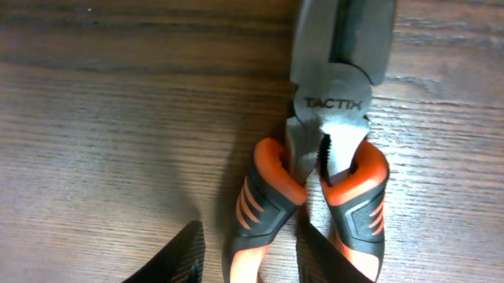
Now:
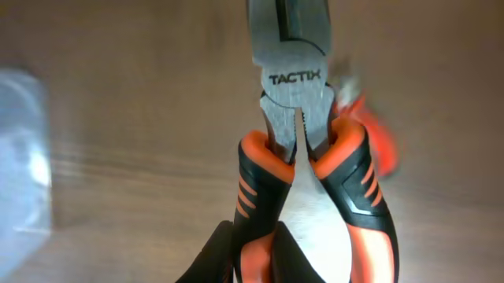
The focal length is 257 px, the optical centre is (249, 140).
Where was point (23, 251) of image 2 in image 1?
out of view
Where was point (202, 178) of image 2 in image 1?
[150, 37]
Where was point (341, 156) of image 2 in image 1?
moved
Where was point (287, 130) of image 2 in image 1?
moved
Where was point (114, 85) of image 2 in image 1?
out of view
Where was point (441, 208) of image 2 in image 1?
out of view
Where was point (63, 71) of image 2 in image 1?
out of view
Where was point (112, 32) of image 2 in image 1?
out of view
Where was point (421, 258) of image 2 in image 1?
out of view
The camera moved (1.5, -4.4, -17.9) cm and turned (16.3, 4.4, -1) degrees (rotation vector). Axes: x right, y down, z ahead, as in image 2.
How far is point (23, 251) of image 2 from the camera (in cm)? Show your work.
Match in image 1: out of view, so can't triangulate
Depth by eye ≈ 26.8 cm
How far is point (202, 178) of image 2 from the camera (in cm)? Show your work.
Match in image 1: (150, 37)
Lens distortion: small
With the camera's turn undone = (150, 37) rotated by (-16.3, -4.4, 1) degrees = (136, 111)
Parallax in y = 111 - 178 = -67 px
Pixels from centre = 111 - 140 = -29 px
Depth = (focal length * move down - pixels from centre * move ahead) / parallax = (257 * (-4.4) - (-29) * (-17.9)) / (-67) = (-1130.8 - 519.1) / (-67) = -1649.9 / (-67) = 24.6 cm
